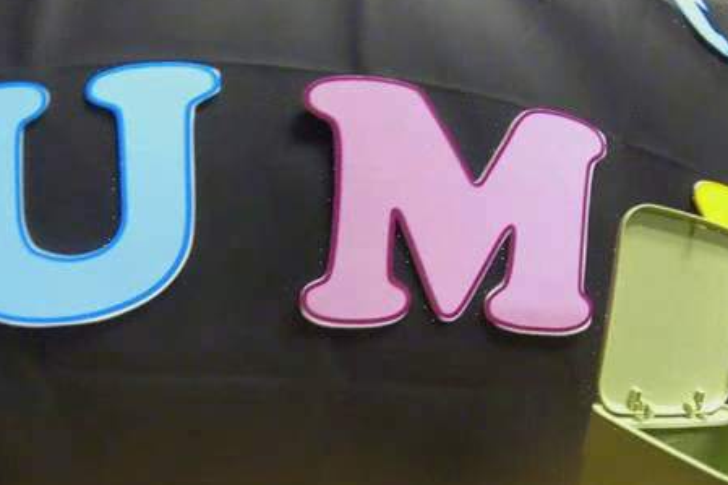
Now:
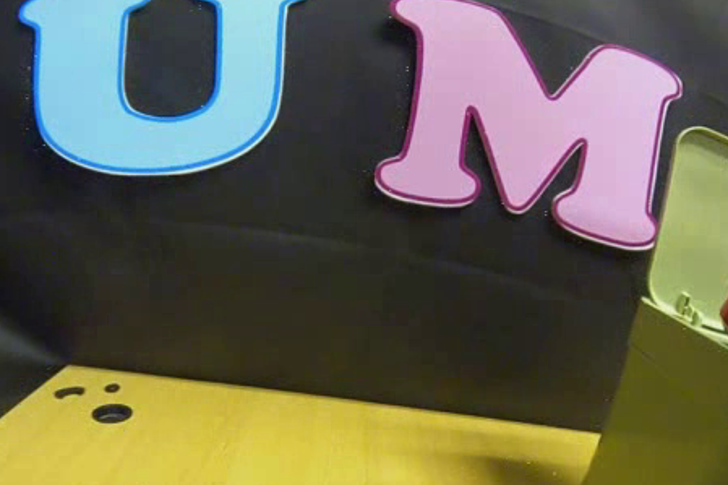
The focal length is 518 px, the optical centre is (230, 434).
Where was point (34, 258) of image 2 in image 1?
out of view
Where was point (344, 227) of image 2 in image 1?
[269, 360]
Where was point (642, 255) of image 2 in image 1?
[579, 341]
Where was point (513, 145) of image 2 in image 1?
[440, 245]
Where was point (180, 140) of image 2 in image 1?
[89, 281]
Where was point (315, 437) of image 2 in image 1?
out of view
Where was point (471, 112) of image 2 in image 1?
[395, 215]
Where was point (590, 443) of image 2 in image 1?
out of view
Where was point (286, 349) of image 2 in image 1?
out of view
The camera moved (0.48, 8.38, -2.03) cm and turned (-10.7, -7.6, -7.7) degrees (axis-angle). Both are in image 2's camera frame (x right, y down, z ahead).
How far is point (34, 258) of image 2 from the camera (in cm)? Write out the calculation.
Same point in image 1: out of view, so can't triangulate
Depth ≈ 62.0 cm
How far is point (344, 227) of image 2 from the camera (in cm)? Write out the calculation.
Same point in image 1: (269, 360)
Lens distortion: too large to triangulate
Depth ≈ 52.8 cm
